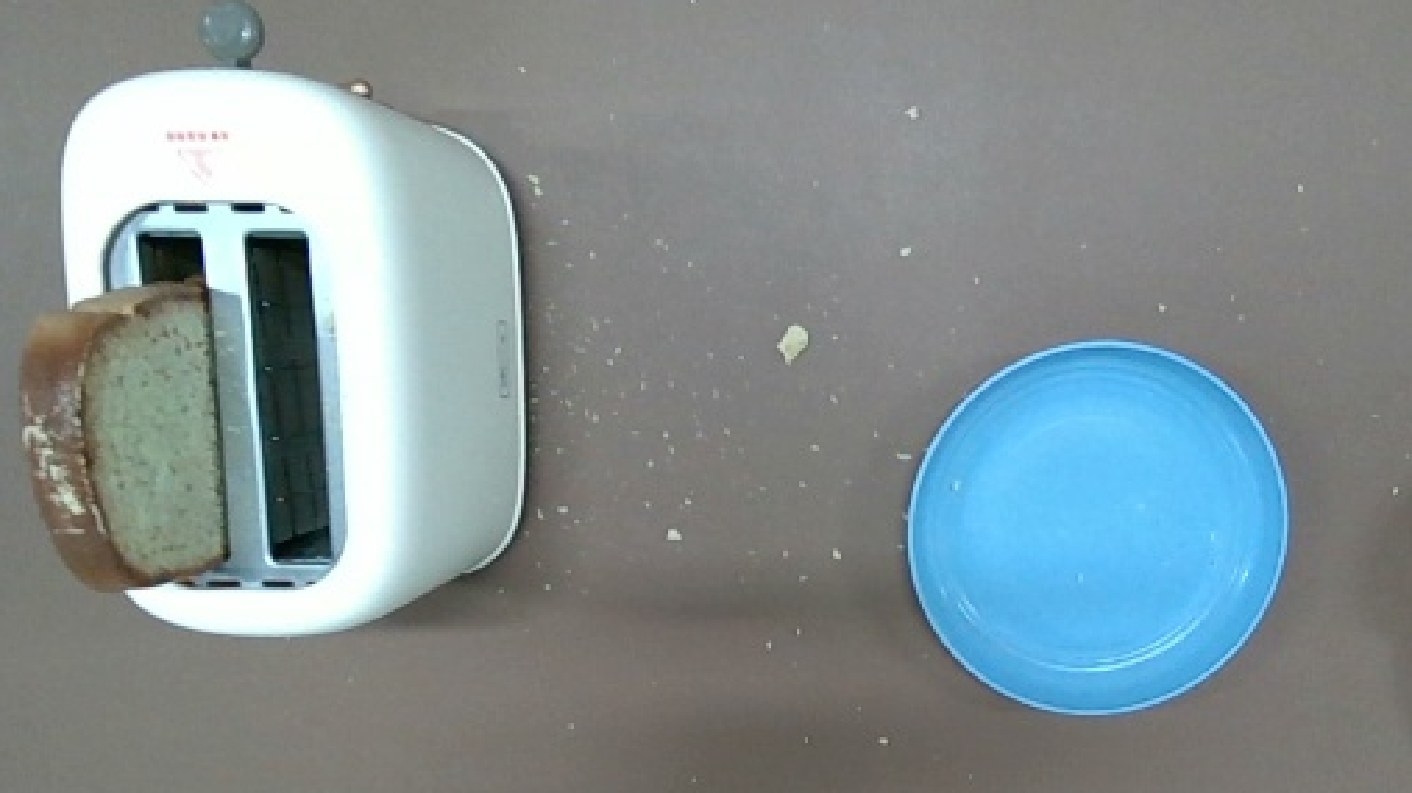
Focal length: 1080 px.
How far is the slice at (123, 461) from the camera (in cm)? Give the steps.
Physical span ≈ 10.1 cm
Edges: (111, 294), (132, 585)
Span in pixels = √((132 − 111)² + (585 − 294)²) = 292 px
Depth = focal length × physical span ÷ span in pixels = 1080 × 10.1 ÷ 292 = 37.4 cm
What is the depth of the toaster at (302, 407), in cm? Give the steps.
Physical span ≈ 21.5 cm
Edges: (277, 73), (320, 634)
Span in pixels = √((320 − 277)² + (634 − 73)²) = 563 px
Depth = focal length × physical span ÷ span in pixels = 1080 × 21.5 ÷ 563 = 41.2 cm
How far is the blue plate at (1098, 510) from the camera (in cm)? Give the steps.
Physical span ≈ 19.8 cm
Edges: (909, 528), (1288, 528)
Span in pixels = 1288 − 909 = 379 px
Depth = focal length × physical span ÷ span in pixels = 1080 × 19.8 ÷ 379 = 56.4 cm
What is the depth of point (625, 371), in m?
0.572
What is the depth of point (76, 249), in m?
0.406
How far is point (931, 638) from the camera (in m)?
0.595
